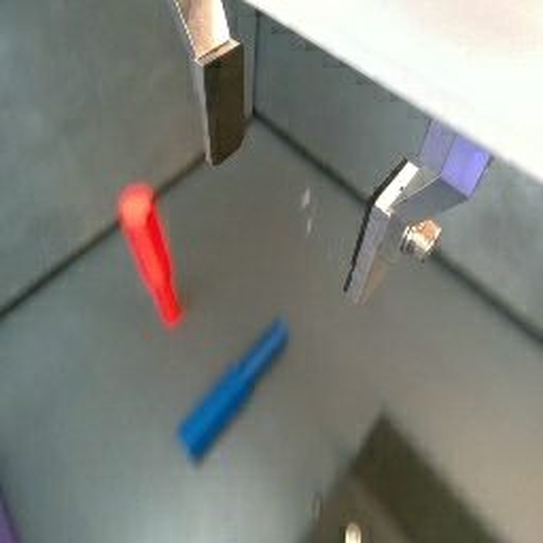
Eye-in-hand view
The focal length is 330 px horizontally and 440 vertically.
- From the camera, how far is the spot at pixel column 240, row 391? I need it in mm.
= 241
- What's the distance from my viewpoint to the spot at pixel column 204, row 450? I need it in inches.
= 9.4
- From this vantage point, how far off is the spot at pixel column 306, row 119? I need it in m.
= 0.379
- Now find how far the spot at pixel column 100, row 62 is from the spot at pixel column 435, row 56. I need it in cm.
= 33.9
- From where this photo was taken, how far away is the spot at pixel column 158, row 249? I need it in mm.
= 228
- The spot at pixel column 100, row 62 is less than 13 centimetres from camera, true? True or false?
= false
